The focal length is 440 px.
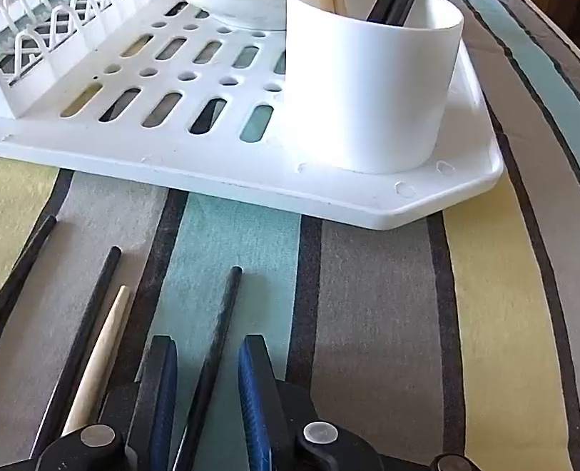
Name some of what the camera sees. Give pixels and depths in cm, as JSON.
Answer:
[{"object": "black chopstick", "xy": [225, 311], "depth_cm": 13.8}, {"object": "white dish rack", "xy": [135, 161], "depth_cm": 15.9}, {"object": "white utensil cup", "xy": [371, 90], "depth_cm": 14.2}]

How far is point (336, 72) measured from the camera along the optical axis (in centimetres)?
14.1

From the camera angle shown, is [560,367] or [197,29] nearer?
[560,367]

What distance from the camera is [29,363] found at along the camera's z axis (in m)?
0.117

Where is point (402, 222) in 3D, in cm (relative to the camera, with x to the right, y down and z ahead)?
(4.0, -0.5, 15.1)

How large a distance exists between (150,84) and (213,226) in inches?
3.84

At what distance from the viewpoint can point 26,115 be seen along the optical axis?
18.3 centimetres

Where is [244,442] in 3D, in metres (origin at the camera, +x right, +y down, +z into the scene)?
(-0.011, 0.057, 0.112)

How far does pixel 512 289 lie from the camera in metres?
0.156

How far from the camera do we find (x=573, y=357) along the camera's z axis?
0.456 ft

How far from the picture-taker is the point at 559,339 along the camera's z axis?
0.144m

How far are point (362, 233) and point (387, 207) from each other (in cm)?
1.7

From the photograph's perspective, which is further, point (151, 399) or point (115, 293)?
point (115, 293)

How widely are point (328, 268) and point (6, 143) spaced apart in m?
0.145

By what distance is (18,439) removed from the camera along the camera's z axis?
3.99 inches

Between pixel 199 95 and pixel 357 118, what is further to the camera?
pixel 199 95

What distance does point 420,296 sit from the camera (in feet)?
0.491

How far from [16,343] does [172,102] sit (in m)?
0.132
